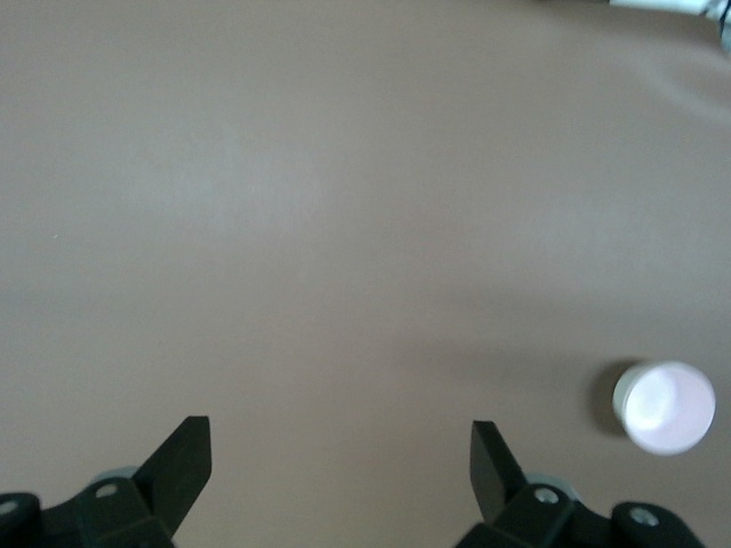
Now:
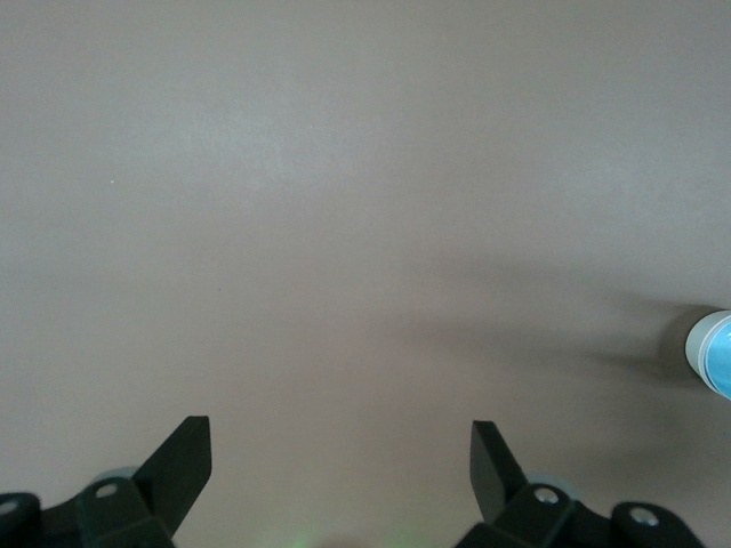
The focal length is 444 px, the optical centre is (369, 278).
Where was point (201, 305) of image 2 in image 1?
[141, 358]
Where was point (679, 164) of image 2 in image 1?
[595, 228]
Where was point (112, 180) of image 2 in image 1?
[56, 235]
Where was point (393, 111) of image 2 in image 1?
[331, 174]
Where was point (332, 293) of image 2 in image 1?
[272, 347]
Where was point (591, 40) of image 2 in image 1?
[511, 115]
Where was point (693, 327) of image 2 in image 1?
[621, 375]
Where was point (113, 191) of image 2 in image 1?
[56, 245]
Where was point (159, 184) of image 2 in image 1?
[103, 239]
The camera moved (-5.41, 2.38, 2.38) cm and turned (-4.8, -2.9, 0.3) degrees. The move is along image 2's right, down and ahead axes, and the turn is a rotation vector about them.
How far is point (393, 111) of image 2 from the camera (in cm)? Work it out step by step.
Same point in image 1: (331, 174)
Lens distortion: small
Corrected for the turn = (331, 174) rotated by (4.8, 2.9, -0.3) degrees = (352, 134)
Shift in x = 352 - 393 = -41 px
Pixels from centre = 352 - 369 = -17 px
Depth = (focal length · move right - pixels from centre · move ahead) / shift = (444 · (-5.41) - (-17) · 2.38) / (-41) = (-2402.04 - (-40.46)) / (-41) = -2361.58 / (-41) = 57.6 cm
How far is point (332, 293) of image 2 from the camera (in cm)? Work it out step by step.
Same point in image 1: (272, 347)
Lens distortion: small
Corrected for the turn = (272, 347) rotated by (4.8, 2.9, -0.3) degrees = (296, 309)
Shift in x = 296 - 332 = -36 px
Pixels from centre = 296 - 369 = -73 px
Depth = (focal length · move right - pixels from centre · move ahead) / shift = (444 · (-5.41) - (-73) · 2.38) / (-36) = (-2402.04 - (-173.74)) / (-36) = -2228.3 / (-36) = 61.9 cm
